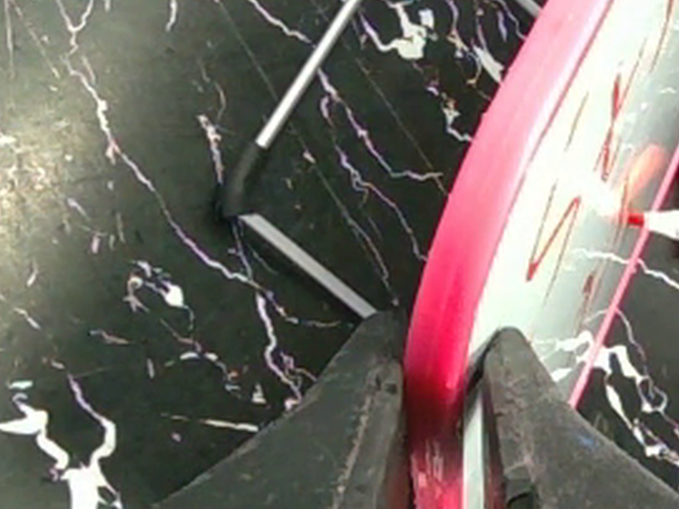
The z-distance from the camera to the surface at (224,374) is 34.7 centimeters.
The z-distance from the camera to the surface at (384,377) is 11.9 centimeters.
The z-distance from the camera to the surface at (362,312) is 37.4 centimeters.
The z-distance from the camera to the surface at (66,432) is 32.3 centimeters.
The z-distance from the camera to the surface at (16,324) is 32.1 centimeters.
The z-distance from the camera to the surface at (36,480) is 31.7 centimeters.
